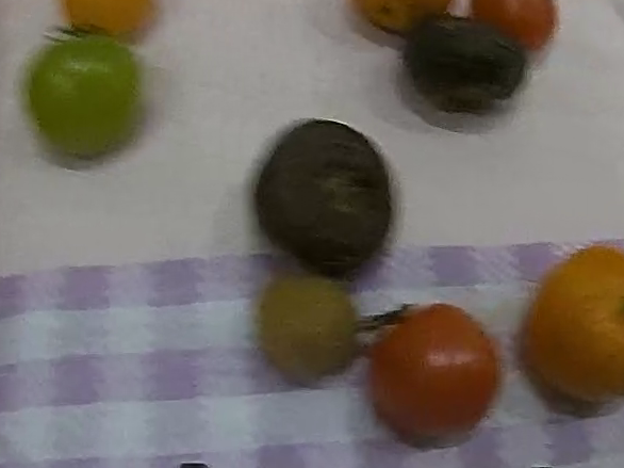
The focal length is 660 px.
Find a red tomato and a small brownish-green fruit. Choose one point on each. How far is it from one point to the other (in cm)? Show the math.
Red tomato: pixel (433, 371), depth ≈ 14.4 cm
Small brownish-green fruit: pixel (308, 326), depth ≈ 15.1 cm
Offset across the image ≈ 3.0 cm
Depth offset = 15.1 − 14.4 = 0.7 cm
Distance = √(offset across the image² + depth offset²) = √(3.0² + 0.7²) = 3.1 cm
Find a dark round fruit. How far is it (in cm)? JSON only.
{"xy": [324, 194], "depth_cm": 15.4}
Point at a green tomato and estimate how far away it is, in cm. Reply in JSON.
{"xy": [81, 94], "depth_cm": 16.2}
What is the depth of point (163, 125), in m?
0.190
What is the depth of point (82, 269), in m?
0.168
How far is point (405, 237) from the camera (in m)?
0.184
